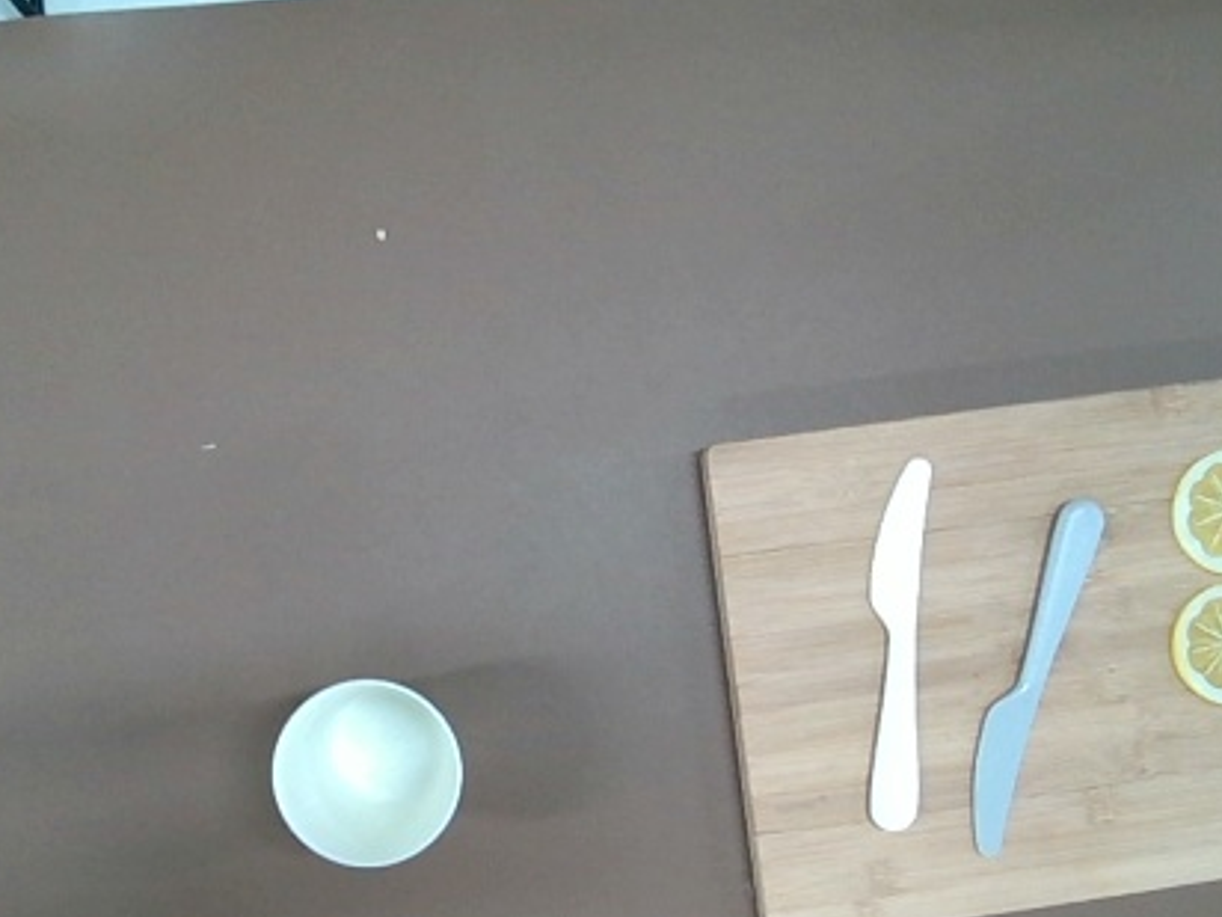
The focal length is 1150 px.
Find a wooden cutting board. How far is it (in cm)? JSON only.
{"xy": [1152, 790], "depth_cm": 54.2}
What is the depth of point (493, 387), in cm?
53.8
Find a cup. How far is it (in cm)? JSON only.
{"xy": [366, 764], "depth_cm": 53.8}
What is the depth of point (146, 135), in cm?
52.8
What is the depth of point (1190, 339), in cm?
55.0
